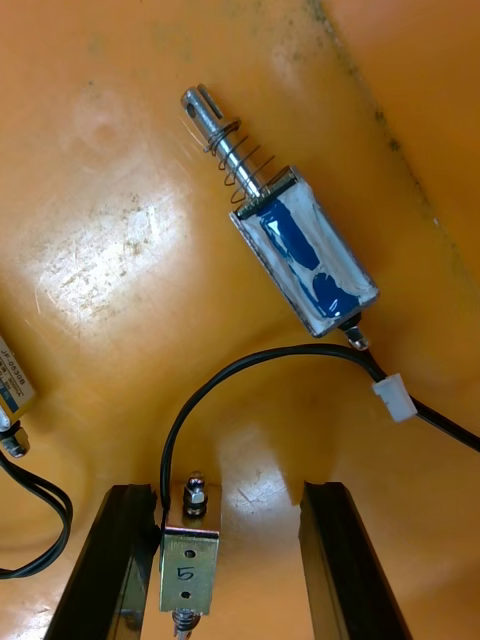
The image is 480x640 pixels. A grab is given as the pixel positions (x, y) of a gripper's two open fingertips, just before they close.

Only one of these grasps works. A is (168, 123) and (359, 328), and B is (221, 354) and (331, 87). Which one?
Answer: B

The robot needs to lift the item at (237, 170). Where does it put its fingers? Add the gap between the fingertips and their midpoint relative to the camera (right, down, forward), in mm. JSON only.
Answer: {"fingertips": [[203, 270], [361, 164]], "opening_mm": 39, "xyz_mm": [10, -19, 83]}

